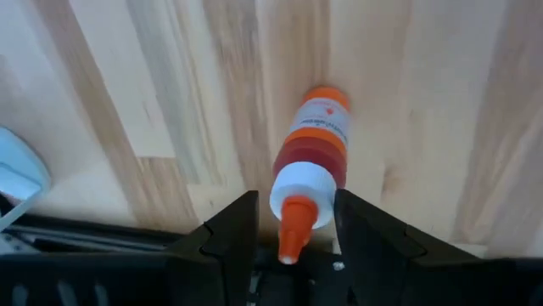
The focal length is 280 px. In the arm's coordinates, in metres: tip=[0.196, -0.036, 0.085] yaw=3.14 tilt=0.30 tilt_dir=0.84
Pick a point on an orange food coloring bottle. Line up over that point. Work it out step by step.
Orange food coloring bottle: pixel (313, 157)
Where the gripper would land: (298, 204)
Error right in the picture ≈ 0.004 m
Error up in the picture ≈ 0.015 m
Picture right, in the arm's axes = (cos(yaw), sin(yaw)) = (cos(3.14), sin(3.14)) = (-1.000, 0.002)
Picture up, in the arm's axes = (-sin(yaw), cos(yaw)) = (-0.002, -1.000)
Move = error right × picture right + error up × picture up = 0.004 × (-1.000, 0.002) + 0.015 × (-0.002, -1.000) = (-0.004, -0.015) m
Goal = tip + move = (0.196, -0.036) + (-0.004, -0.015) = (0.192, -0.051) m
Length of the move = √((-0.004)² + (-0.015)²) = 0.016 m
Lined up before moving (within 0.02 m)? 0.016 < 0.02, so yes
